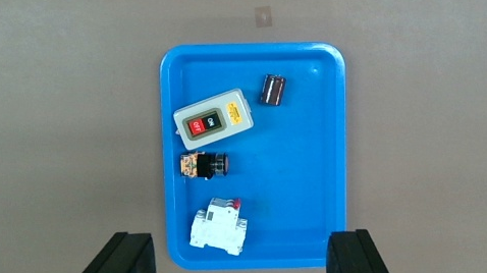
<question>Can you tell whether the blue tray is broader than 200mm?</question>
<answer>Yes.</answer>
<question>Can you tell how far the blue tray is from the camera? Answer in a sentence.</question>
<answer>The depth of the blue tray is 603mm.</answer>
